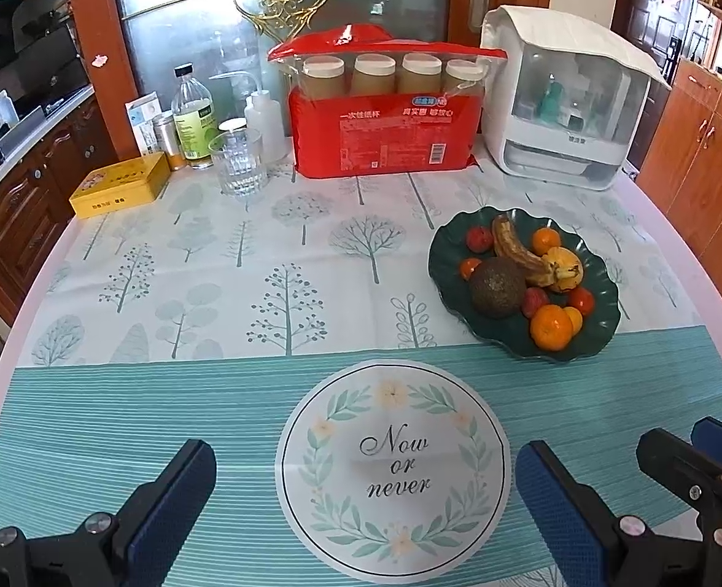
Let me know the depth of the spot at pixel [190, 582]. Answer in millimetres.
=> approximately 218 mm
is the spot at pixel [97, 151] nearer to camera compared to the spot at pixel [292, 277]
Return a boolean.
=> false
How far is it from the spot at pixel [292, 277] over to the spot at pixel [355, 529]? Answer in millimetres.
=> approximately 283 mm
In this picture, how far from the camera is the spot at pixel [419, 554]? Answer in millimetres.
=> approximately 242 mm
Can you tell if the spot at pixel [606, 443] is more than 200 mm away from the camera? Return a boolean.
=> true
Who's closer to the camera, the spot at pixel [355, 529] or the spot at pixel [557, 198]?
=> the spot at pixel [355, 529]
